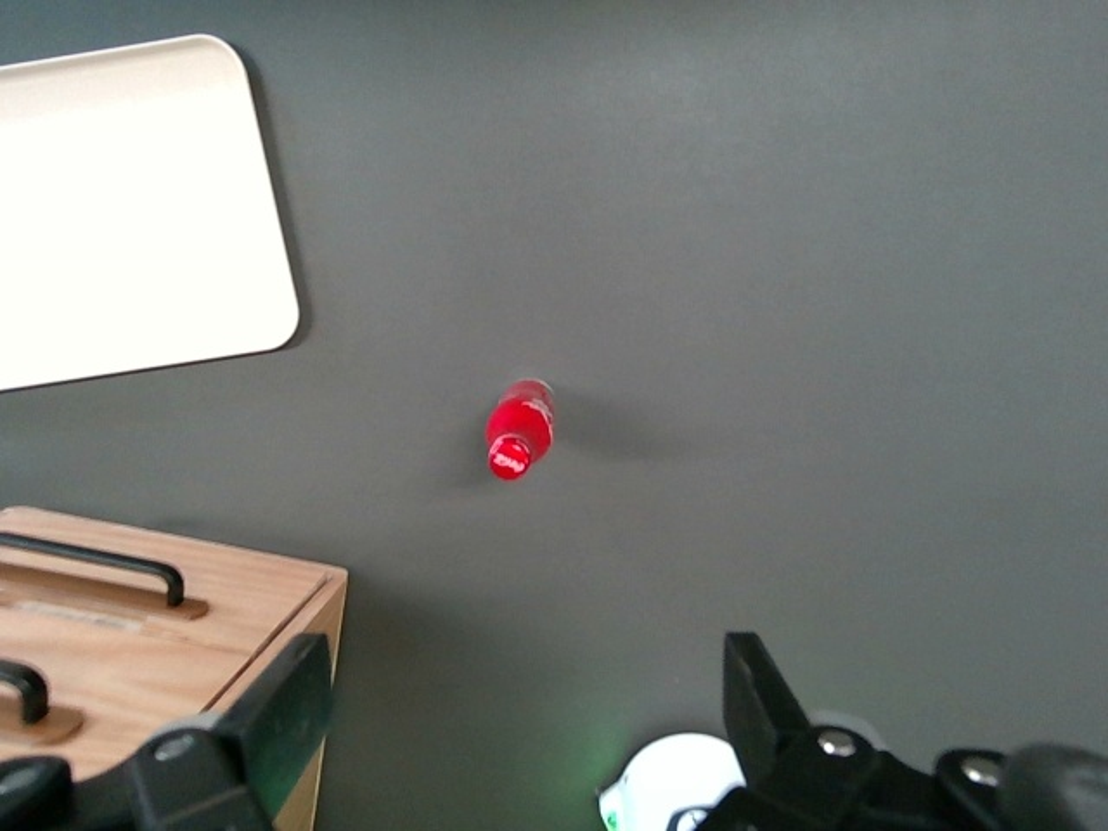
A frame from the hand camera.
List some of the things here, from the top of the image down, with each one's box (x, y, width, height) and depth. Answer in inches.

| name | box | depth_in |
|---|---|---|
| white tray | [0, 35, 298, 355] | 23.3 |
| red bottle | [485, 379, 69, 102] | 19.3 |
| wooden drawer box | [0, 507, 346, 324] | 17.6 |

